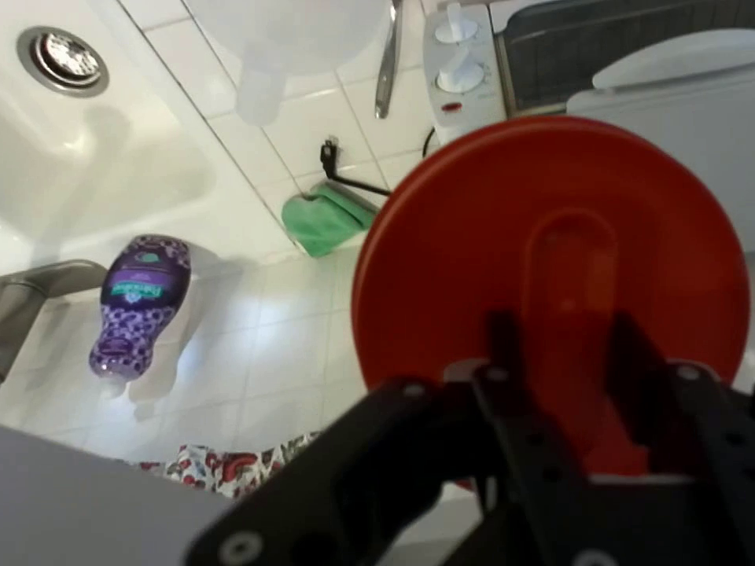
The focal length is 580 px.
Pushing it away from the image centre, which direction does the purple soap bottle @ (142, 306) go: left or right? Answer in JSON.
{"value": "left"}

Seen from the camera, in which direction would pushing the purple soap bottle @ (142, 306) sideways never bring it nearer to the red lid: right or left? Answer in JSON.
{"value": "left"}

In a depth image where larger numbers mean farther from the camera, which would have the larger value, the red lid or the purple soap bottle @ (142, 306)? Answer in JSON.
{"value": "the purple soap bottle"}

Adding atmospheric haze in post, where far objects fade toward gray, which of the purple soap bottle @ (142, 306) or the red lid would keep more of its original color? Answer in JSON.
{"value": "the red lid"}

